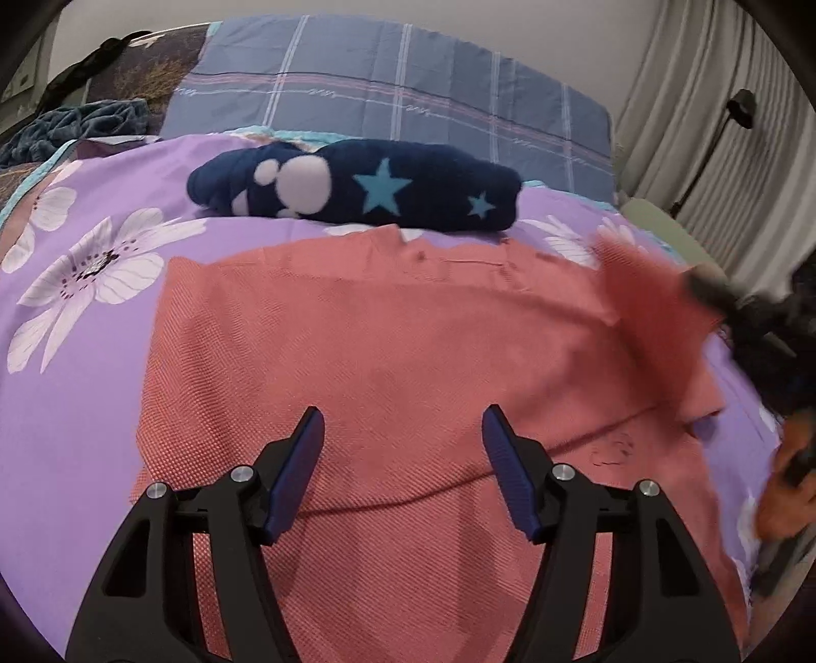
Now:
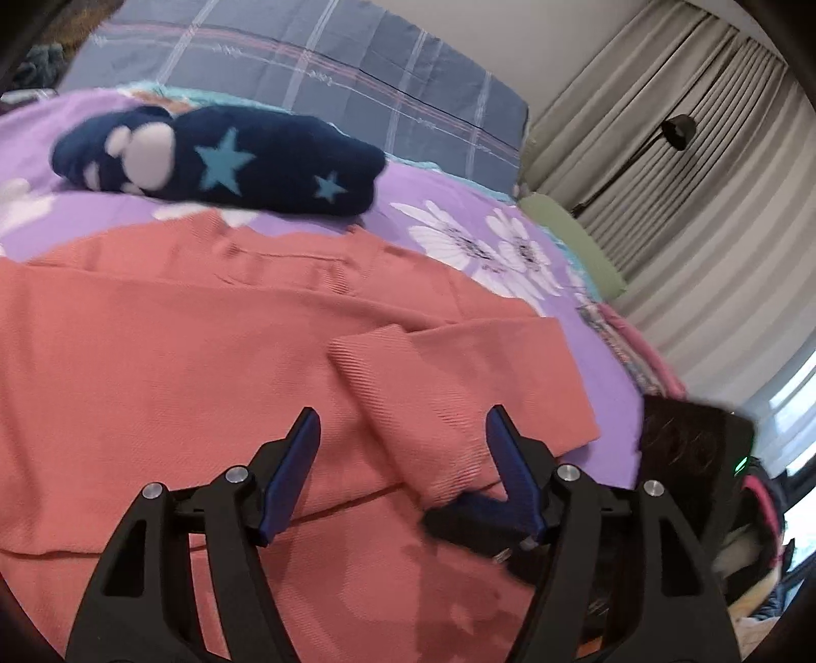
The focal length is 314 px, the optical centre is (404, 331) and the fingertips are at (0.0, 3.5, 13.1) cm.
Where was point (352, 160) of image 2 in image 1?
[495, 181]
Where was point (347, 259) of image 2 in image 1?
[510, 263]
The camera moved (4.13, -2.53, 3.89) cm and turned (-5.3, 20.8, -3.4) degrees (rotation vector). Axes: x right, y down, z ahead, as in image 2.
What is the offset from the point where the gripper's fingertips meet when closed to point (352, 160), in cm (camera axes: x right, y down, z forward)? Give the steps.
Match in image 1: (495, 181)
Lens distortion: too large to triangulate
Depth by eye ≈ 22.7 cm
Right of the camera ≈ -4.3 cm
Down from the camera ≈ -14.0 cm
From the fingertips = (right, down, depth) − fingertips = (-4.3, -14.0, 22.7) − (0.0, 3.5, 13.1) = (-4.3, -17.5, 9.6) cm
Is that point where the fingertips would close? no
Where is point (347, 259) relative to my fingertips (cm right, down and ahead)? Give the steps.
Match in image 1: (510, 263)
Lens distortion: too large to triangulate
Depth by eye ≈ 21.5 cm
Right of the camera ≈ -4.0 cm
Down from the camera ≈ -5.1 cm
From the fingertips = (right, down, depth) − fingertips = (-4.0, -5.1, 21.5) − (0.0, 3.5, 13.1) = (-4.0, -8.6, 8.4) cm
Is that point where the fingertips would close? no
